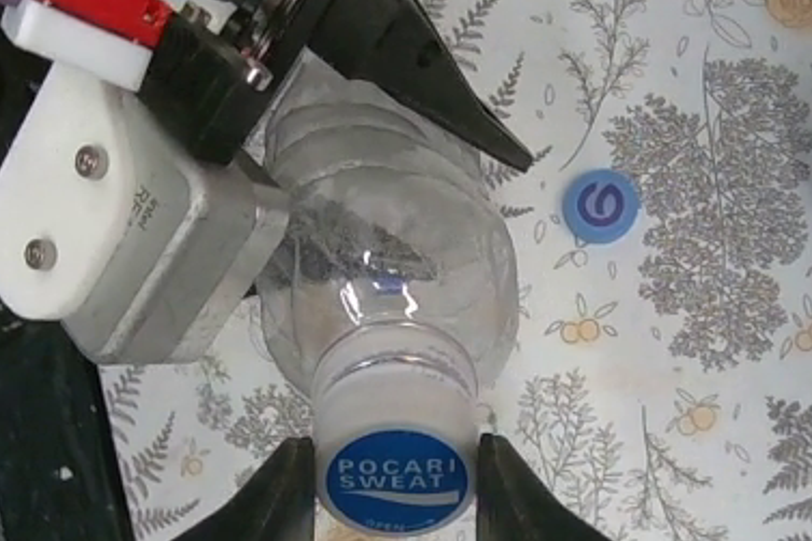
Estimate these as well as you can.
Of the two sideways gaps around the small round blue plastic cap at (604,197), is the gap to the left border the smaller one?
Answer: No
Keeping the labelled bottle at (388,289) visible while masking the small round blue plastic cap at (604,197), from which side of the image should a card slide in: right or left?
Answer: Right
A gripper starting at the camera moves straight at a fixed speed. Which of the labelled bottle at (388,289) or the small round blue plastic cap at (604,197) takes less time to reach?
Answer: The labelled bottle
